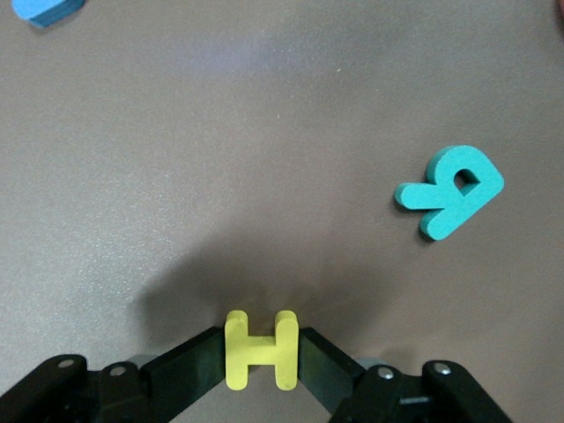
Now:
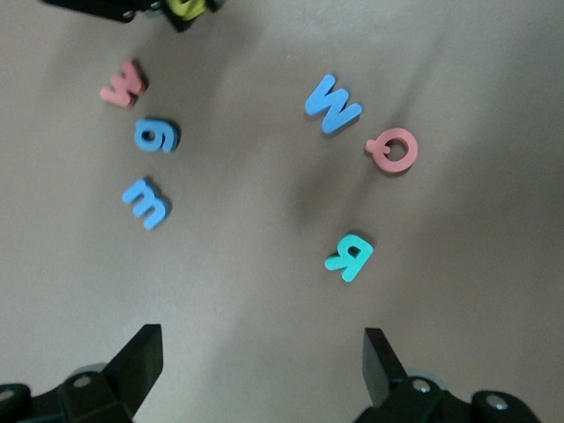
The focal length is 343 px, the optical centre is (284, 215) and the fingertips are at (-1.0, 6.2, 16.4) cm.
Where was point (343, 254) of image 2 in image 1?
[444, 183]
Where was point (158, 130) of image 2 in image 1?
out of view
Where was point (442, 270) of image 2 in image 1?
out of view
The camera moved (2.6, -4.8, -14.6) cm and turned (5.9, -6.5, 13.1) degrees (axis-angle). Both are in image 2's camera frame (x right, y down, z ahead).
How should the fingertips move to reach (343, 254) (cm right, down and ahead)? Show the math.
In image 1: (444, 183)
Lens distortion: small
With the camera's turn undone = (444, 183) rotated by (-5.9, 6.5, -13.1) degrees = (484, 176)
Parallax in x = 484 - 343 = 141 px
Pixels from centre = 484 - 284 = 200 px
Depth = (focal length * move right - pixels from centre * move ahead) / parallax = (343 * 2.6 - 200 * (-14.6)) / 141 = (891.8 - (-2920)) / 141 = 3811.8 / 141 = 27.0 cm
Right of the camera = (x - centre x) * depth / focal length = (343 - 284) * 27.0 / 343 = 4.6 cm
Down from the camera = (y - centre y) * depth / focal length = (254 - 215) * 27.0 / 343 = 3.1 cm
Offset = (right, down, depth) - fingertips = (4.6, 3.1, 27.0) - (-1.0, 6.2, 16.4) = (5.6, -3.1, 10.6) cm
Between the fingers? no
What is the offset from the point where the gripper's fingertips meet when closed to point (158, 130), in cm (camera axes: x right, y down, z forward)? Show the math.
In image 1: out of view, so can't triangulate
Estimated depth ≈ 27.0 cm
Right of the camera = (x - centre x) * depth / focal length = (158 - 284) * 27.0 / 343 = -9.9 cm
Down from the camera = (y - centre y) * depth / focal length = (130 - 215) * 27.0 / 343 = -6.7 cm
Offset = (right, down, depth) - fingertips = (-9.9, -6.7, 27.0) - (-1.0, 6.2, 16.4) = (-8.9, -12.9, 10.6) cm
Between the fingers? no
